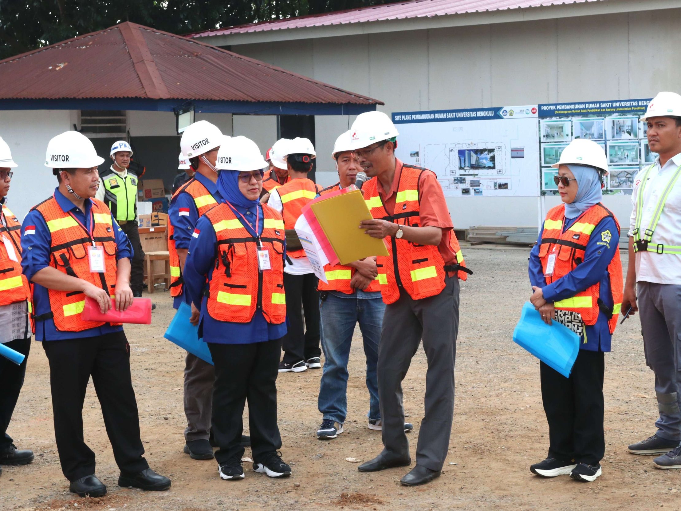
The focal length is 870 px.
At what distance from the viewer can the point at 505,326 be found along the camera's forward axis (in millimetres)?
9451

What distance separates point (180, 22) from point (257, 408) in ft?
69.1

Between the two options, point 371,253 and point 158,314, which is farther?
point 158,314

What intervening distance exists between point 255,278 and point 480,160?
40.1 ft

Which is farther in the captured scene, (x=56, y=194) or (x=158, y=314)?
(x=158, y=314)

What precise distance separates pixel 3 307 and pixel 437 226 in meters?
2.62

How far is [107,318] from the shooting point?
15.1ft

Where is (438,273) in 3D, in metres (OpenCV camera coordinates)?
(0.54, 0.10, 4.82)

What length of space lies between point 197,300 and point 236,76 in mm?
11405

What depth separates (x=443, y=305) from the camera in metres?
4.84

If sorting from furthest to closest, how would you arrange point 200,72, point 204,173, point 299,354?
point 200,72
point 299,354
point 204,173

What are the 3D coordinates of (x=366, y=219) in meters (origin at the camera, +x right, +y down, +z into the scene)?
(0.14, -0.19, 4.59)

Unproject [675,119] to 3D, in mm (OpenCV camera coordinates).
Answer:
(1938, -784, 5034)

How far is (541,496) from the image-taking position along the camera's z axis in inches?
181

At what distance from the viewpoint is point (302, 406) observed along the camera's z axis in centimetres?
662

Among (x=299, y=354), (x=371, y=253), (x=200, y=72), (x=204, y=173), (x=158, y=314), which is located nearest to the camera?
(x=371, y=253)

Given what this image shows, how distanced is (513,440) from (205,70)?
11.5 m

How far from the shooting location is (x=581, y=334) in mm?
4682

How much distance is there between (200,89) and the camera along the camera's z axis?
14054mm

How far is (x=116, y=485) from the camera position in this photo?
16.3 feet

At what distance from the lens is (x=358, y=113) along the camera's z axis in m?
16.9

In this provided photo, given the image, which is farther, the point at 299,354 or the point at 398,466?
the point at 299,354

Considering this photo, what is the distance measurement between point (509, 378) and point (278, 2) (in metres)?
22.2
